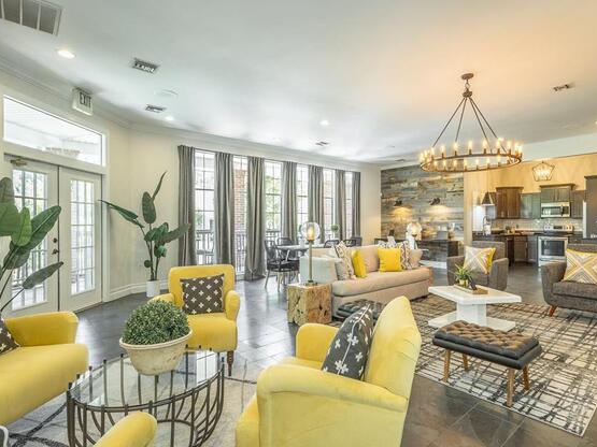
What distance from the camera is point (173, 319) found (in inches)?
78.6

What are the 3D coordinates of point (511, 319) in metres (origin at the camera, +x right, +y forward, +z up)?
(2.85, 4.35, -1.29)

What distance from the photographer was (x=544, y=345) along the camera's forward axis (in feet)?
11.3

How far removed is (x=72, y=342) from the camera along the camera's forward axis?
270cm

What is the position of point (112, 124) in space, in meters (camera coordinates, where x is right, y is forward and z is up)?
(-3.12, 5.81, 1.67)

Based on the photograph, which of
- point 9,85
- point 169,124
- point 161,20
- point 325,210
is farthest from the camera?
point 325,210

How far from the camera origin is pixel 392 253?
542cm

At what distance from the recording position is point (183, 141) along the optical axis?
694 cm

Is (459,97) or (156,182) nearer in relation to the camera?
(459,97)

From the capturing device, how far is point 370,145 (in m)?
7.80

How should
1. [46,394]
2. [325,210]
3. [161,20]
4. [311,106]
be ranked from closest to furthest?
[46,394] → [161,20] → [311,106] → [325,210]

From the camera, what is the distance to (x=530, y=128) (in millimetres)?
6143

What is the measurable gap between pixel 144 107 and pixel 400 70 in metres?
3.88

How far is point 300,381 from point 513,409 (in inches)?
72.4

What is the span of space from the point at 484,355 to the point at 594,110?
511 cm

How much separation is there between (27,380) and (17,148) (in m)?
3.21

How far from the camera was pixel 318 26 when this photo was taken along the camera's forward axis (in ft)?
9.92

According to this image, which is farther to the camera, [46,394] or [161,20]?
[161,20]

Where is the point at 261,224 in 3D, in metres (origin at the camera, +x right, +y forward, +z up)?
(-0.85, 7.96, -0.01)

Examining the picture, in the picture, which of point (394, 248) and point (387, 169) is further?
point (387, 169)

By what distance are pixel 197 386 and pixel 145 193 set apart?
4.58m

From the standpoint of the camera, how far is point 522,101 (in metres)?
4.78

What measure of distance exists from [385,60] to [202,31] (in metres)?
1.90
